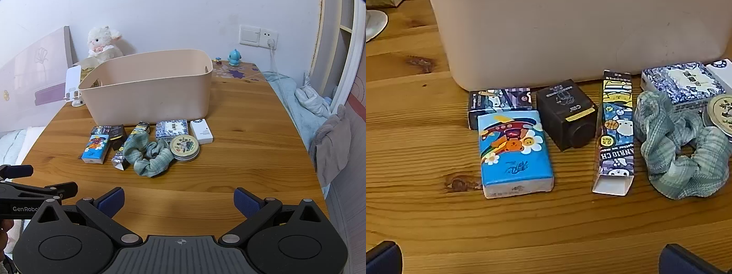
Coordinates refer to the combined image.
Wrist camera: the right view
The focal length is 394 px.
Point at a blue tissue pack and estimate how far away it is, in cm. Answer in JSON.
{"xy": [514, 155], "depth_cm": 26.8}
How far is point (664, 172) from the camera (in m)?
0.255
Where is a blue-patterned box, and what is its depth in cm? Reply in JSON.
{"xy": [679, 83], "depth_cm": 31.3}
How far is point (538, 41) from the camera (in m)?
0.291
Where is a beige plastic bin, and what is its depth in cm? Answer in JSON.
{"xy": [584, 20], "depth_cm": 28.1}
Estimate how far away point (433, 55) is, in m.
0.390
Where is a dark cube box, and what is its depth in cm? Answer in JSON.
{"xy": [567, 114], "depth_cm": 27.8}
